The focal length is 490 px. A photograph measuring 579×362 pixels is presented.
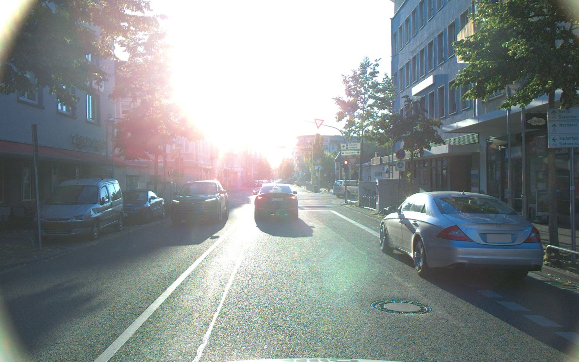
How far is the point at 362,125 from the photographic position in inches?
1245

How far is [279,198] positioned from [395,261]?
10745 millimetres

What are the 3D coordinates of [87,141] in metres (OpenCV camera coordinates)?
(-10.74, -1.84, 25.36)

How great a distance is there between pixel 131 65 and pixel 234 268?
2042 cm

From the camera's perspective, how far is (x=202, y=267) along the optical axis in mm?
8730

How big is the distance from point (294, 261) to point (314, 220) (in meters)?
10.3

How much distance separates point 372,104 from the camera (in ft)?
99.6

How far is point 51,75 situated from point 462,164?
75.2 ft

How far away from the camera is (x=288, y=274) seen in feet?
26.3

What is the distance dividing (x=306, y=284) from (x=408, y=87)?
30.8 m

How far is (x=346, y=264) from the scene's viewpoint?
364 inches

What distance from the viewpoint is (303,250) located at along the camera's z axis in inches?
436

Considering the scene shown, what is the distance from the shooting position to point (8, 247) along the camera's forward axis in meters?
12.8

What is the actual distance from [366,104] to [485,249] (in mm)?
24563

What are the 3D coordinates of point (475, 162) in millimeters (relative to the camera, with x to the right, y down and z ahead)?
(9014, -760, 24278)

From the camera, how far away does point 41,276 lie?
8.48 meters

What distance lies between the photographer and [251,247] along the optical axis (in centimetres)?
1146

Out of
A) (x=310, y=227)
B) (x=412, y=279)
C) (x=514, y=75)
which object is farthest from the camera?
(x=310, y=227)

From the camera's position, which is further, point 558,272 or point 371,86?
point 371,86

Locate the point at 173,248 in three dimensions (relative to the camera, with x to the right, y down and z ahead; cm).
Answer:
(-290, 161, 1172)

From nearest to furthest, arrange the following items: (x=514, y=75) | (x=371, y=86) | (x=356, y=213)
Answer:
(x=514, y=75) → (x=356, y=213) → (x=371, y=86)

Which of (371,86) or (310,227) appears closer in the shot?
(310,227)

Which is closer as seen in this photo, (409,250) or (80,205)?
(409,250)
